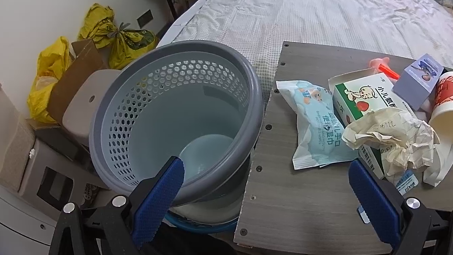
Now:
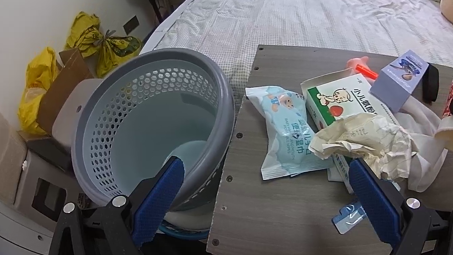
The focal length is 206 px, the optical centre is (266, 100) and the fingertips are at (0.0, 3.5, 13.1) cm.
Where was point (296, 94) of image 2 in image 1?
[324, 89]
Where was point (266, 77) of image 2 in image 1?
[293, 72]
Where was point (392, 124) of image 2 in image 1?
[415, 119]
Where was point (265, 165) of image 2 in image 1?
[296, 155]
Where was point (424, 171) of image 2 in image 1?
[441, 164]
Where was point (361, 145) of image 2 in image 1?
[390, 136]
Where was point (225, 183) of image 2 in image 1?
[255, 173]
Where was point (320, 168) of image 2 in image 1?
[347, 159]
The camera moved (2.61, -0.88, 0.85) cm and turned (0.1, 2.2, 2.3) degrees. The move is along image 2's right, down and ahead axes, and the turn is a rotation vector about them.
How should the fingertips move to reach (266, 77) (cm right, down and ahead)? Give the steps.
Same point in image 1: (293, 72)
Lens distortion: small
Without the rotation = (293, 72) rotated by (-0.1, -2.2, -2.3) degrees = (284, 72)
Disparity in x = 284 - 266 = 18 px
Pixels from centre = 284 - 266 = 18 px
Depth = (focal length * move right - pixels from centre * move ahead) / disparity = (206 * 2.61 - 18 * 0.85) / 18 = (537.66 - 15.3) / 18 = 522.36 / 18 = 29.0 cm
Right of the camera ~ 0.0 cm
Down from the camera ~ -3.4 cm
Offset = (right, down, depth) - fingertips = (0.0, -3.4, 29.0) - (0.0, 3.5, 13.1) = (0.0, -6.9, 15.9) cm
Would the fingertips close on that exact spot? no
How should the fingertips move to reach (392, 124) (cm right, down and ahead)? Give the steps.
Same point in image 1: (415, 119)
Lens distortion: too large to triangulate
Depth ~ 15.3 cm
Right of the camera ~ 10.8 cm
Down from the camera ~ 2.1 cm
Offset = (right, down, depth) - fingertips = (10.8, 2.1, 15.3) - (0.0, 3.5, 13.1) = (10.8, -1.4, 2.2) cm
Would the fingertips close on that exact spot? no
